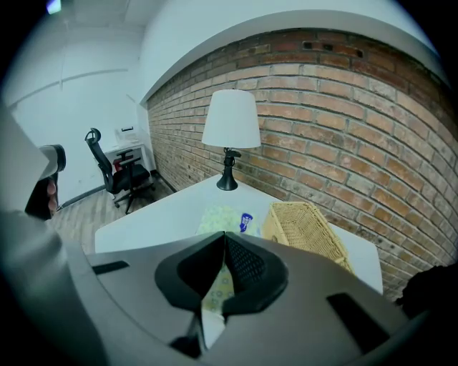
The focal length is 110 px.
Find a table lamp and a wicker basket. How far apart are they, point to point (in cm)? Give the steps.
Table lamp: pixel (231, 124), depth ≈ 28.4 cm
Wicker basket: pixel (298, 225), depth ≈ 29.2 cm
Offset in the image plane ≈ 36.8 cm
Depth offset = 29.2 - 28.4 = 0.8 cm
Total distance = √(offset in the image plane² + depth offset²) = √(36.8² + 0.8²) = 36.8 cm
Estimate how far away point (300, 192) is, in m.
0.416
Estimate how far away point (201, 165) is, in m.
0.854
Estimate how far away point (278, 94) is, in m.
0.339
